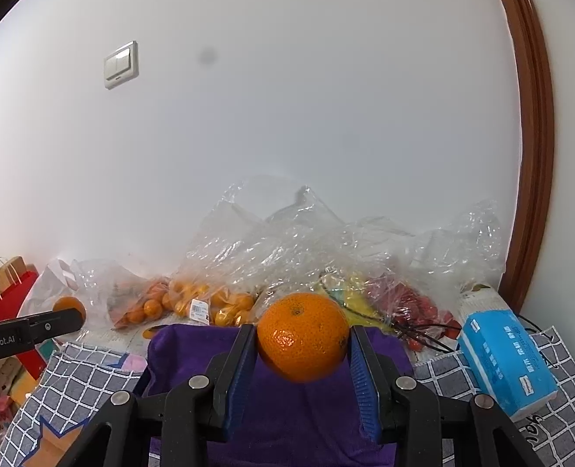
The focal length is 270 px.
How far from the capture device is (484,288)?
44.0 cm

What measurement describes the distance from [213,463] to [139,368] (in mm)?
232

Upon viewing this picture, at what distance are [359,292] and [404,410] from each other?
339mm

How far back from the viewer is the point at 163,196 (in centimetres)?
48.6

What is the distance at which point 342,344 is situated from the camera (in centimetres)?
10.3

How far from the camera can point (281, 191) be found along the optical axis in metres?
0.46

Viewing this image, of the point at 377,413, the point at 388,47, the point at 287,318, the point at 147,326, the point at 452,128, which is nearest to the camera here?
the point at 377,413

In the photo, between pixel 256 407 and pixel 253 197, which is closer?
pixel 256 407

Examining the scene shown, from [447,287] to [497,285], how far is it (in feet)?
0.74

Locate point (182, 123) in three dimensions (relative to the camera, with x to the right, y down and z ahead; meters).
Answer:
(-0.190, -0.202, 0.430)

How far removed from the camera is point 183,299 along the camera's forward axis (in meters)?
0.47

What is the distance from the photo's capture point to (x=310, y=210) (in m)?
0.45

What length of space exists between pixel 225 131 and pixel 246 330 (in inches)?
15.81

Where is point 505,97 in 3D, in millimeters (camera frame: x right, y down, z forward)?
(402, -278, 336)

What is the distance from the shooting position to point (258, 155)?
0.44m

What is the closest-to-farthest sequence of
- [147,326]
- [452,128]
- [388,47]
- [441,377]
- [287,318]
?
[287,318], [441,377], [388,47], [452,128], [147,326]

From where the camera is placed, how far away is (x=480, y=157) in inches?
15.41

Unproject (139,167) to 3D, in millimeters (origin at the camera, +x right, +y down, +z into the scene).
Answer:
(-293, -138, 467)

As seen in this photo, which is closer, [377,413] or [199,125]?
[377,413]

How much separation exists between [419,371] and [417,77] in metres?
0.46

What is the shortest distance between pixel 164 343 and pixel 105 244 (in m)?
0.34

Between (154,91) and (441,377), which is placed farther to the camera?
(154,91)

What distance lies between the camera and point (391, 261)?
16.22 inches
